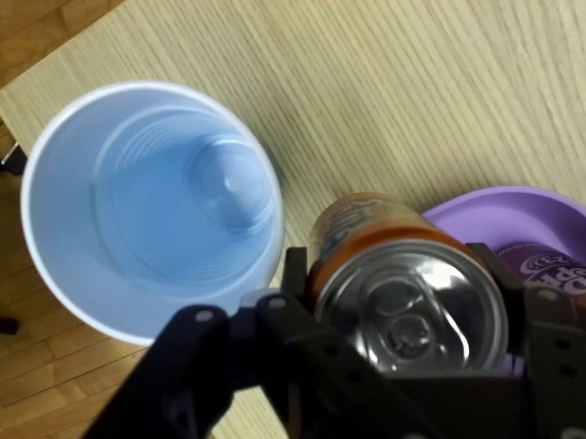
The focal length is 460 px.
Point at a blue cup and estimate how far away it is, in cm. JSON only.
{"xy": [152, 207], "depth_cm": 22.8}
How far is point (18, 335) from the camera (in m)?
1.144
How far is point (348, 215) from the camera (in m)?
0.180
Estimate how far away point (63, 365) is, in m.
1.149
